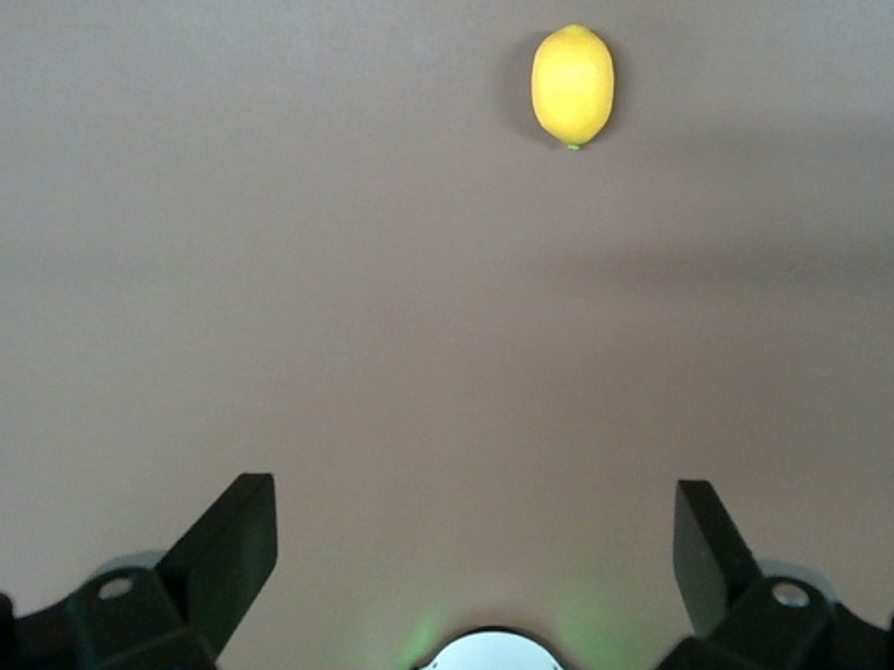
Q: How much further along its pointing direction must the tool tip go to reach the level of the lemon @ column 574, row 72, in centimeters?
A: about 34.3 centimeters
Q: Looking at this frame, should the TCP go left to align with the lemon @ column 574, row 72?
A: no
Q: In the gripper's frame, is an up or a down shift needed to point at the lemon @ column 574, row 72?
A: up
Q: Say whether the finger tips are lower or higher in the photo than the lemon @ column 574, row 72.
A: lower
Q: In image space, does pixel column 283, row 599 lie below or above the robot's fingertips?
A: below
